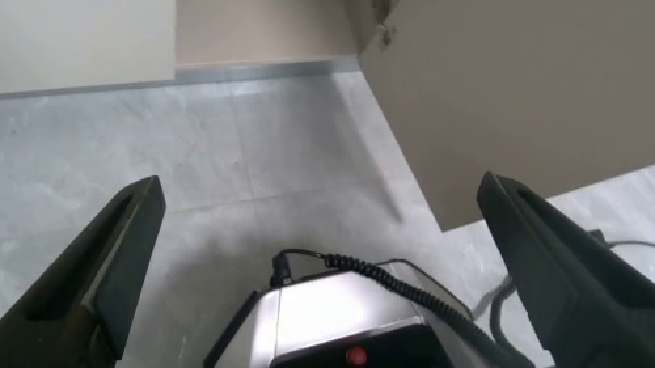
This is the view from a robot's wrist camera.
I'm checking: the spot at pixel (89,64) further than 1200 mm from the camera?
Nope.
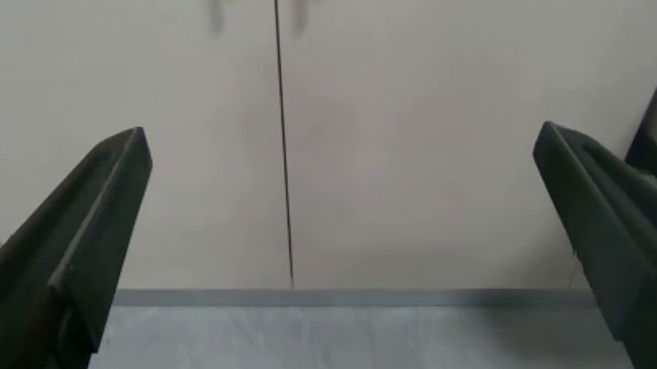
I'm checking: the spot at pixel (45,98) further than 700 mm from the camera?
Nope.
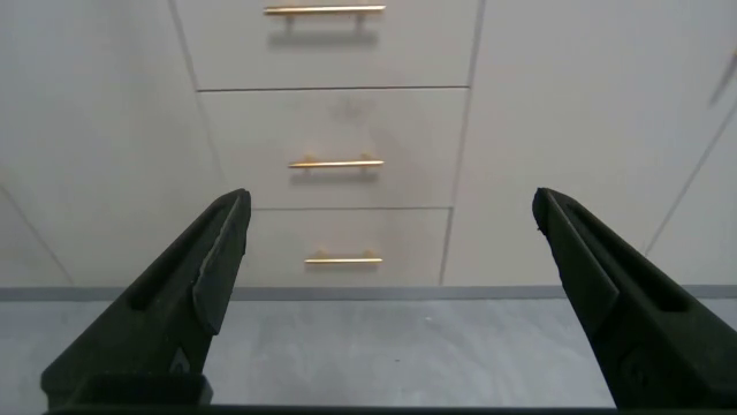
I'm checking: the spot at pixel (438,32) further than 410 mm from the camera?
Yep.
